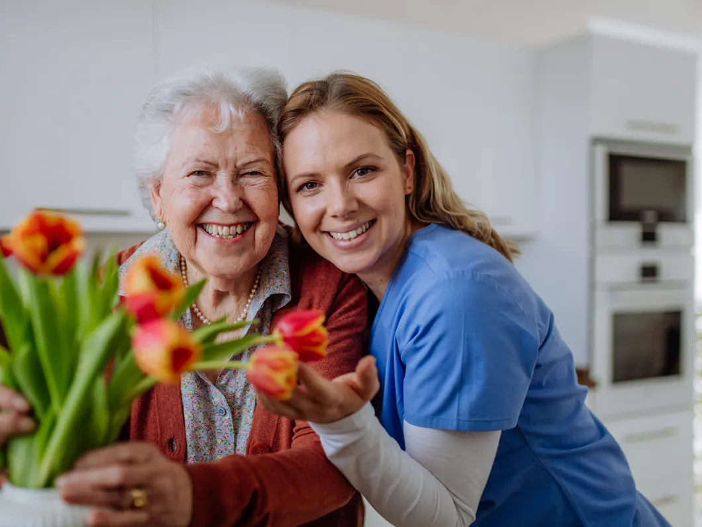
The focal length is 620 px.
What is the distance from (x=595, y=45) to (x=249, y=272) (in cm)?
232

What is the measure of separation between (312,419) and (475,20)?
2981 mm

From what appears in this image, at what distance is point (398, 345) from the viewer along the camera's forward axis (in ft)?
3.21

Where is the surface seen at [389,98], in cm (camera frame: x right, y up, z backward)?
(7, 30, -112)

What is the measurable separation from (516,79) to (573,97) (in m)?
0.28

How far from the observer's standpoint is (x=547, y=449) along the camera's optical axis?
1.06 m

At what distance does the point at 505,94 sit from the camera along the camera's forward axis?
295cm

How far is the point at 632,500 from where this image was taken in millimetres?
1128

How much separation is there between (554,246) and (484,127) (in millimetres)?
655

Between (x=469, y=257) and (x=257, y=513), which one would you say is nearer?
(x=257, y=513)

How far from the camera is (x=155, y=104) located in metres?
1.03

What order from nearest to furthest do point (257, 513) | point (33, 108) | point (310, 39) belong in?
1. point (257, 513)
2. point (33, 108)
3. point (310, 39)

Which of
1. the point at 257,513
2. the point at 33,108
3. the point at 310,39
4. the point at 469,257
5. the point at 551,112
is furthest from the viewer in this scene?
the point at 551,112

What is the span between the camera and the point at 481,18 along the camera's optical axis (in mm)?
3235

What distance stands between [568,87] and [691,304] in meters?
1.22

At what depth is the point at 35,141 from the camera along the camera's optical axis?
2093 millimetres

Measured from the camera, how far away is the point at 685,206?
3.05 meters

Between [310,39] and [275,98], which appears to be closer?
[275,98]

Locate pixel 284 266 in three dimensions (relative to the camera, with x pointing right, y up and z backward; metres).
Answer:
(-0.12, -0.01, -1.09)

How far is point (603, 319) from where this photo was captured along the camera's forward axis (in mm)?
2803

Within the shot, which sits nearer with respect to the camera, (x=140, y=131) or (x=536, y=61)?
(x=140, y=131)

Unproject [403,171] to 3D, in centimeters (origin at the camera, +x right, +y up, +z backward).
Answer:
(10, 17, -113)

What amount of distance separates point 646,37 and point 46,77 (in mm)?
3314
